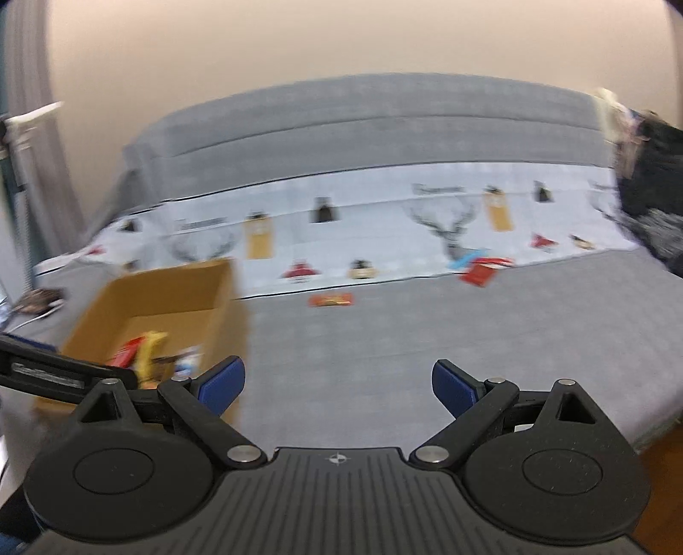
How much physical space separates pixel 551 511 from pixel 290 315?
58.5 cm

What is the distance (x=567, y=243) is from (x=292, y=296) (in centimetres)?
71.2

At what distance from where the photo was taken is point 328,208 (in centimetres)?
75.4

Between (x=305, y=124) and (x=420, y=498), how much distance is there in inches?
31.60

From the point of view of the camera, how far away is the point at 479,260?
0.675 meters

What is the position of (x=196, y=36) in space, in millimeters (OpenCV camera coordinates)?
(-431, -752, 673)

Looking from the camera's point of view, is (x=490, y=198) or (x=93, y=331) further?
(x=490, y=198)

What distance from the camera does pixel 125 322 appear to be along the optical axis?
1.818ft

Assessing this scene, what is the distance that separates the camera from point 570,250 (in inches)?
25.96

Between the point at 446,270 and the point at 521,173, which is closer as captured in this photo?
the point at 446,270

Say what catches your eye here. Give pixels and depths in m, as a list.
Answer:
- orange bar [332, 300]: 0.627 m
- red packet [480, 271]: 0.644 m
- box [171, 290]: 0.567 m

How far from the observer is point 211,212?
0.751 m

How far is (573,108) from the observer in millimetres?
693

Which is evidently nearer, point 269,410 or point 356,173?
point 269,410

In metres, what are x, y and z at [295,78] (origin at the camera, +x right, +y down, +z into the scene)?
(-0.122, -0.586, 0.762)

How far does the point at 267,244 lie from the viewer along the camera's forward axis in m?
0.759

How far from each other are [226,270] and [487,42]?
0.989m

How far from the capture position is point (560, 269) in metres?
0.611
